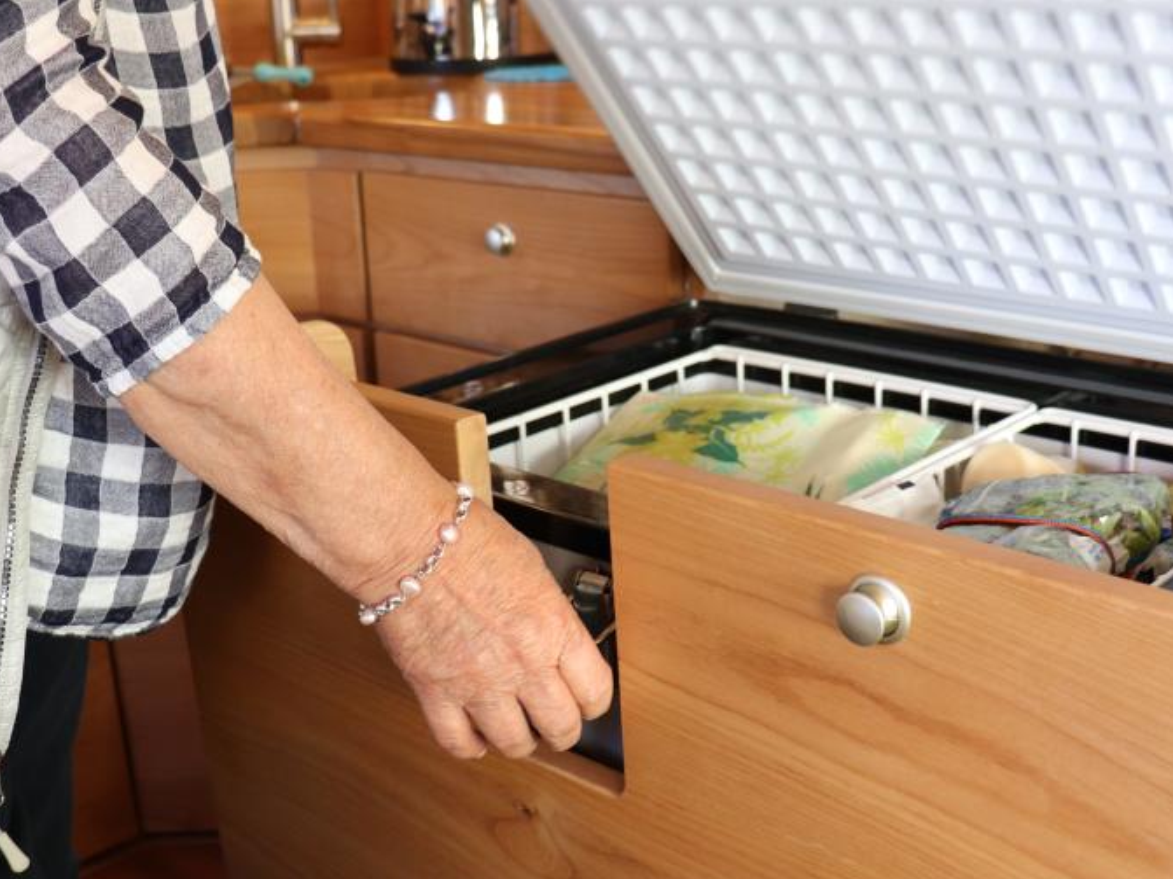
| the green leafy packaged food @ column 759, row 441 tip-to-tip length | 20 centimeters |
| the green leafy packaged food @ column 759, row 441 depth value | 133 centimeters |
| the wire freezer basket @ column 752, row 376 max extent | 32 centimeters |
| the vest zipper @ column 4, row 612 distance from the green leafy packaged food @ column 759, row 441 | 43 centimeters |
